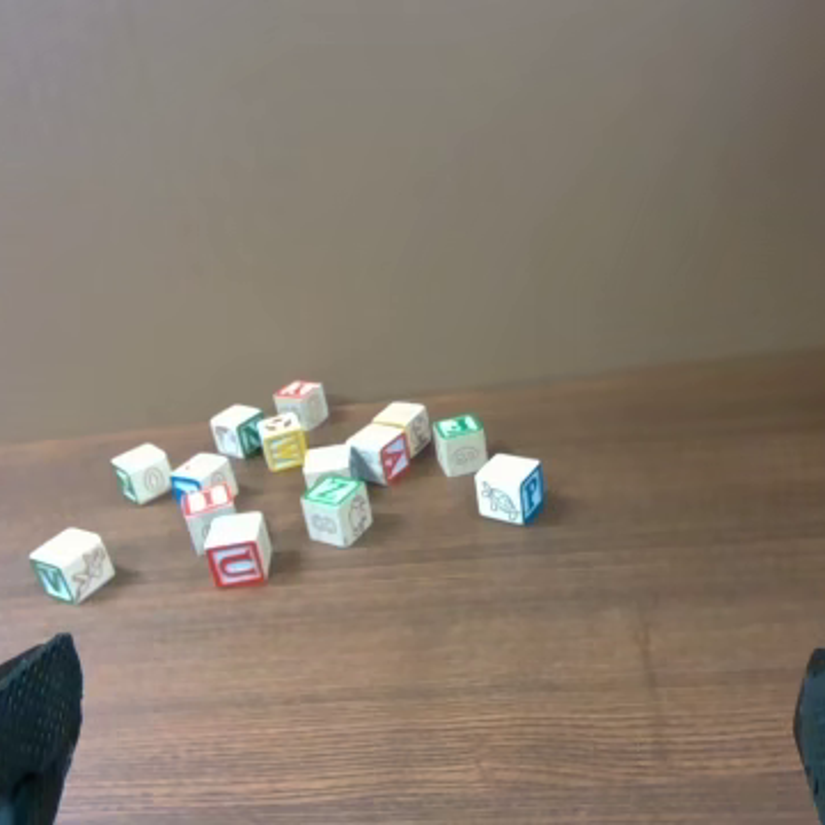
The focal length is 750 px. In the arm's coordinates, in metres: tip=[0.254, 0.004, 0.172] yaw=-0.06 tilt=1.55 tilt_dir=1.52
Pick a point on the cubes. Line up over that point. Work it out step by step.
Cubes: pixel (308, 468)
Where the gripper would land: below the picture
Gap right in the picture ≈ -0.113 m
Gap up in the picture ≈ 0.356 m
Picture right, in the arm's axes = (cos(yaw), sin(yaw)) = (cos(-0.06), sin(-0.06)) = (0.998, -0.060)
Picture up, in the arm's axes = (-sin(yaw), cos(yaw)) = (0.060, 0.998)
Move = gap right · picture right + gap up · picture up = -0.113 · (0.998, -0.060) + 0.356 · (0.060, 0.998) = (-0.091, 0.362) m
Goal = tip + move = (0.254, 0.004) + (-0.091, 0.362) = (0.163, 0.366) m
Distance to move = √((-0.091)² + 0.362²) = 0.373 m
Already lined up (within 0.02 m)? 0.373 ≥ 0.02, so no
